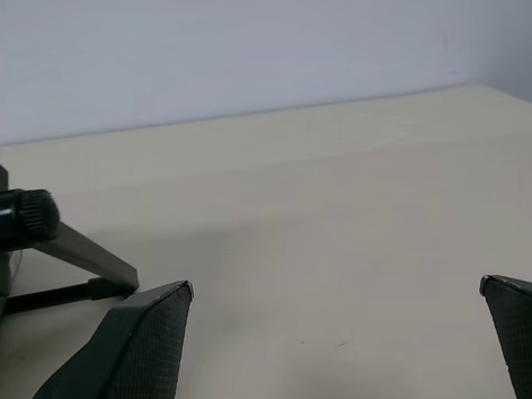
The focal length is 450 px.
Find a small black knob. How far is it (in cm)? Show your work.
Location: (18, 218)
Edge pixels: (14, 189), (24, 248)
Apparent span = √((24 − 14)² + (248 − 189)²) = 60 px
True span ≈ 1.5 cm
Distance from the camera = focal length × true span ÷ apparent span = 450 × 1.5 ÷ 60 = 11.2 cm
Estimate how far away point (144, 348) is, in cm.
7.4
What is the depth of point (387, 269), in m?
0.223
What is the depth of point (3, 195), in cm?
10.9
